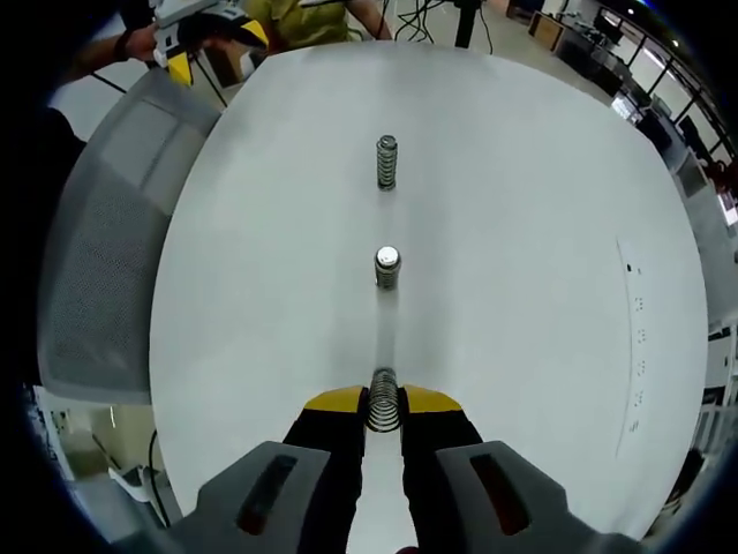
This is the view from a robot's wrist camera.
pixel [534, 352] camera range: 17.5 centimetres
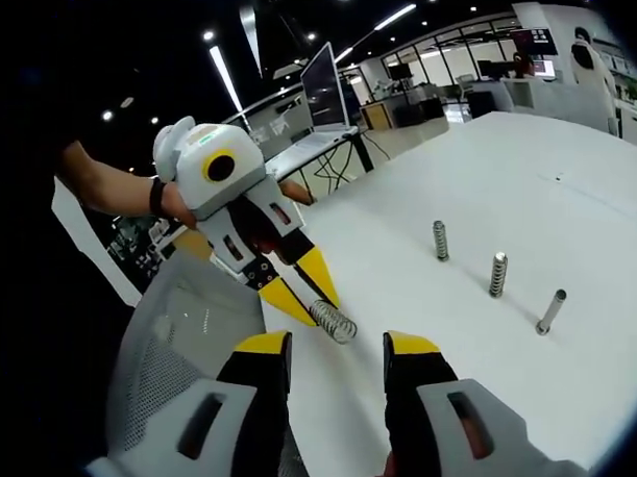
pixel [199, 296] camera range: 33.0 centimetres
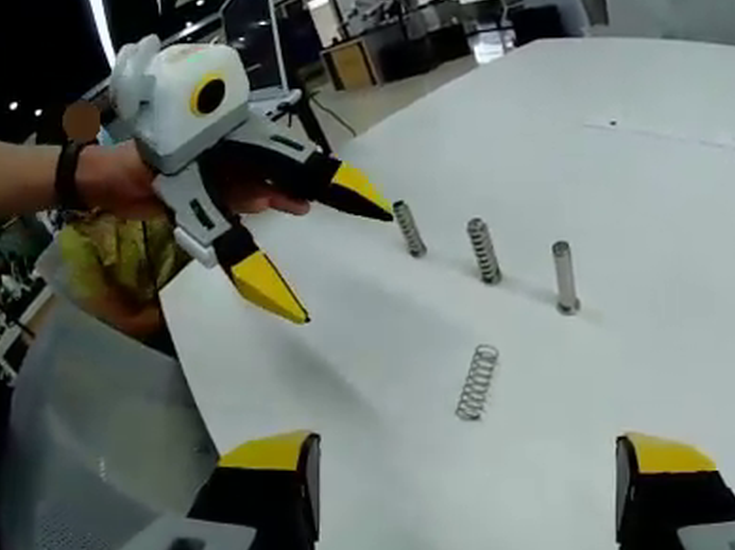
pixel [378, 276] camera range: 39.2 centimetres
